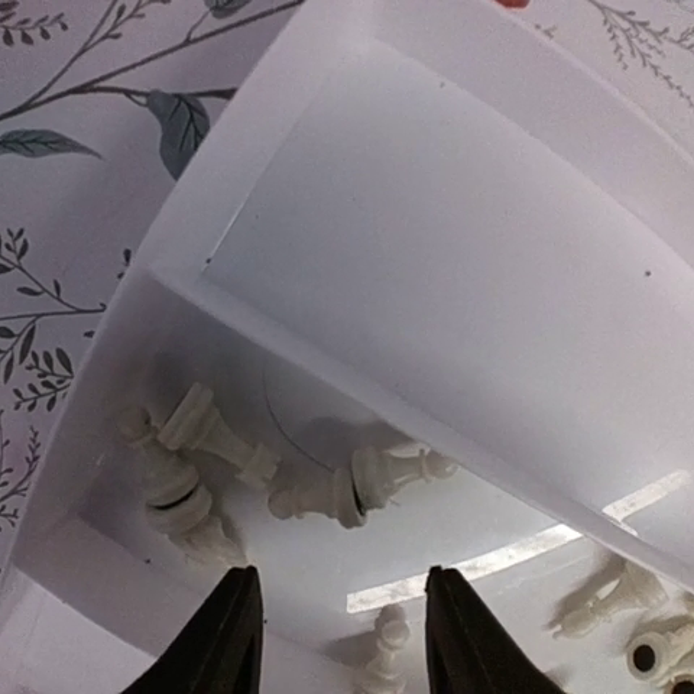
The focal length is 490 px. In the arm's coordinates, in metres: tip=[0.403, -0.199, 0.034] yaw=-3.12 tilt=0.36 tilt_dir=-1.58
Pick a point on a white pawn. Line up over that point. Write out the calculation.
White pawn: at (194, 427)
Where the gripper would land: (343, 528)
Error right in the image ~ -0.033 m
Error up in the image ~ 0.032 m
Image right, in the arm's axes = (cos(yaw), sin(yaw)) = (cos(-3.12), sin(-3.12)) = (-1.000, -0.022)
Image up, in the arm's axes = (-sin(yaw), cos(yaw)) = (0.022, -1.000)
Move = error right * image right + error up * image up = -0.033 * (-1.000, -0.022) + 0.032 * (0.022, -1.000) = (0.034, -0.031) m
Goal = tip + move = (0.403, -0.199) + (0.034, -0.031) = (0.437, -0.230) m
Length of the move = sqrt(0.034**2 + (-0.031)**2) = 0.046 m
Already lined up (within 0.02 m)? 0.046 >= 0.02, so no
